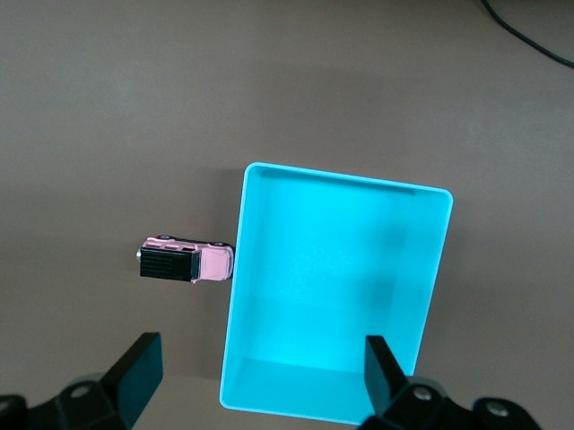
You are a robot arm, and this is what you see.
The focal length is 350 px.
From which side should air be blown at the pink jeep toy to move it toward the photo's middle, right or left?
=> left
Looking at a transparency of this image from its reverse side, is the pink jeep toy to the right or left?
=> right
